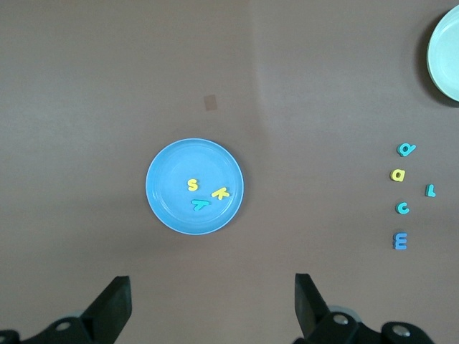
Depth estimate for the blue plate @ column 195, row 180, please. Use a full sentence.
The blue plate @ column 195, row 180 appears at a camera distance of 57.7 centimeters.
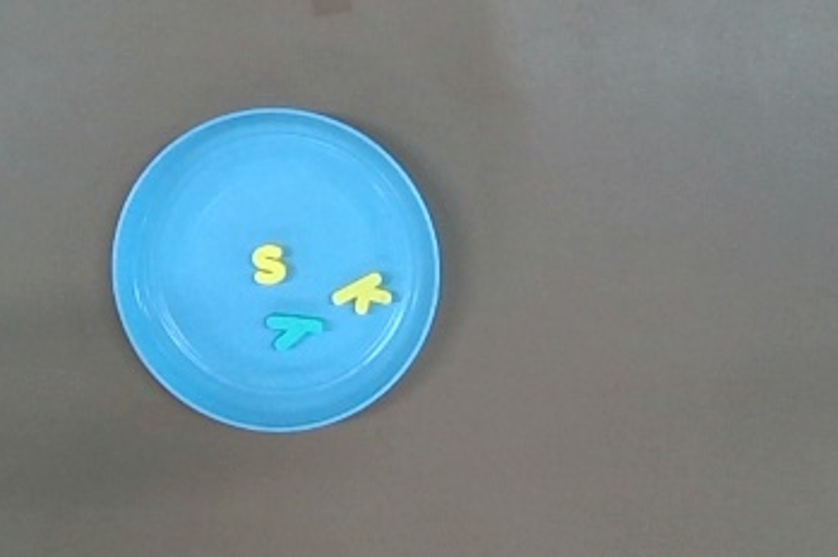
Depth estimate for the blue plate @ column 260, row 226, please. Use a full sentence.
The blue plate @ column 260, row 226 appears at a camera distance of 57.6 centimeters.
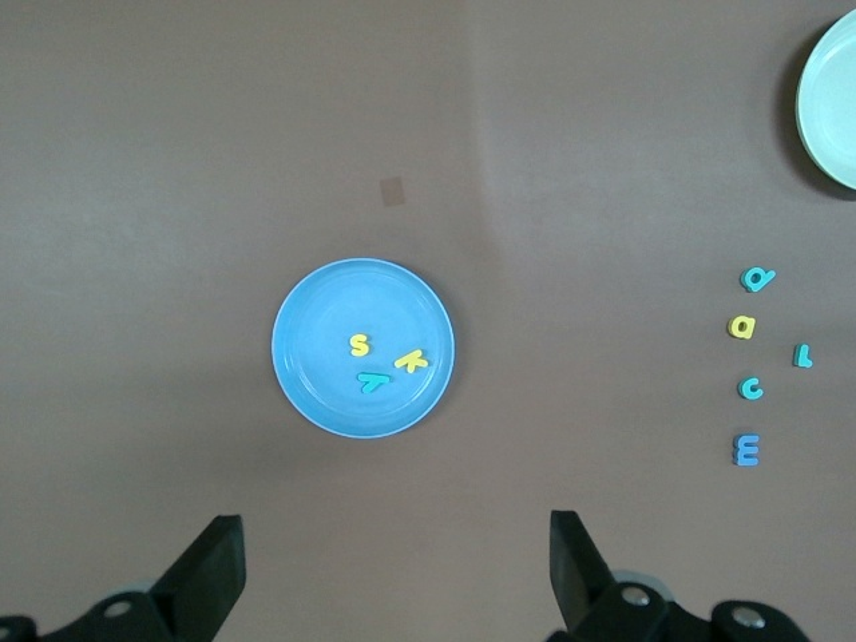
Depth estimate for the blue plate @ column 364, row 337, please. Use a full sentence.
The blue plate @ column 364, row 337 appears at a camera distance of 57.7 centimeters.
